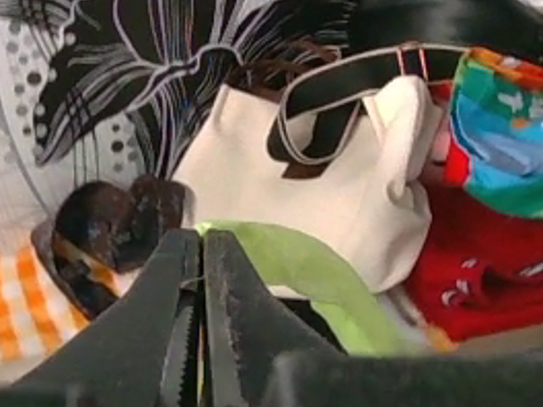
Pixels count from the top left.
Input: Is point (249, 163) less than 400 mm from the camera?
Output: no
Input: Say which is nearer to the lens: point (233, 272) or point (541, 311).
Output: point (233, 272)
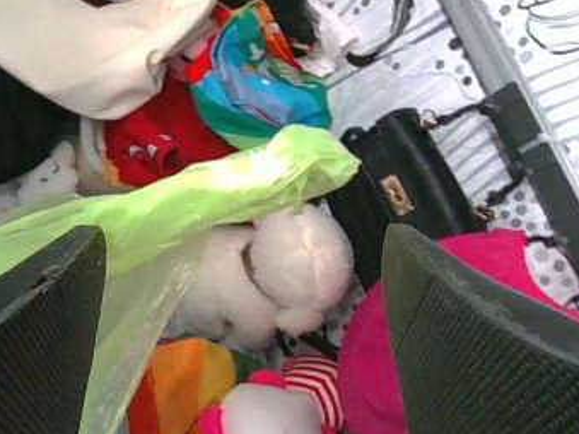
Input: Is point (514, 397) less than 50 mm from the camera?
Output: no
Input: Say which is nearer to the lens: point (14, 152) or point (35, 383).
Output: point (35, 383)
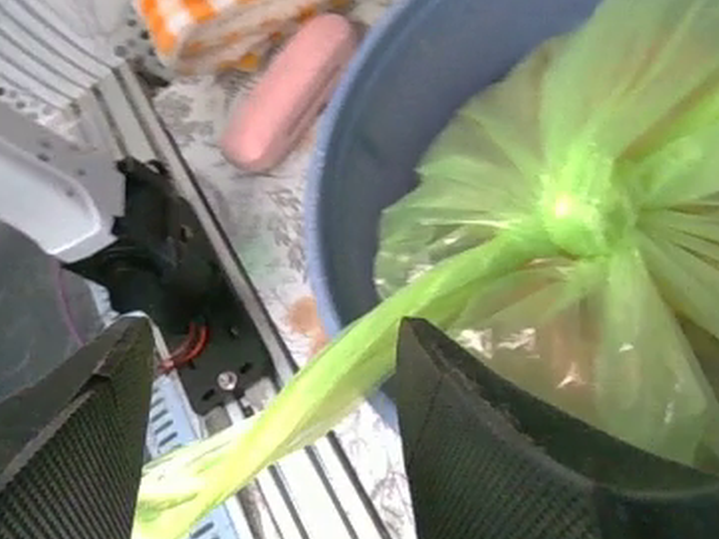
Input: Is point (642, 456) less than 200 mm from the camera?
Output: yes
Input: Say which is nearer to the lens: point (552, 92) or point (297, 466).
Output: point (552, 92)
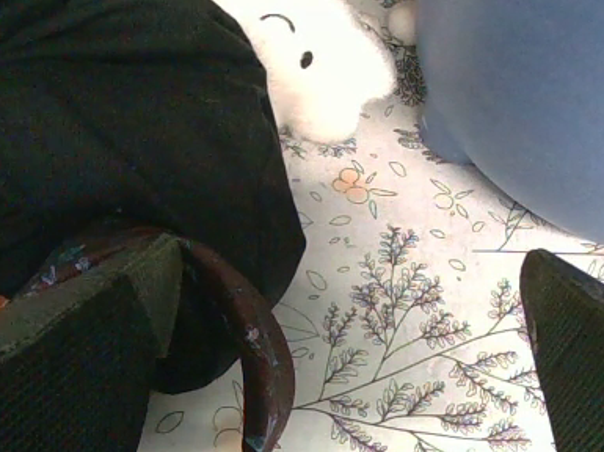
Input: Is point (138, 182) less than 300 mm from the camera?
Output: yes
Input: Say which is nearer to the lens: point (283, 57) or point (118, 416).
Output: point (118, 416)
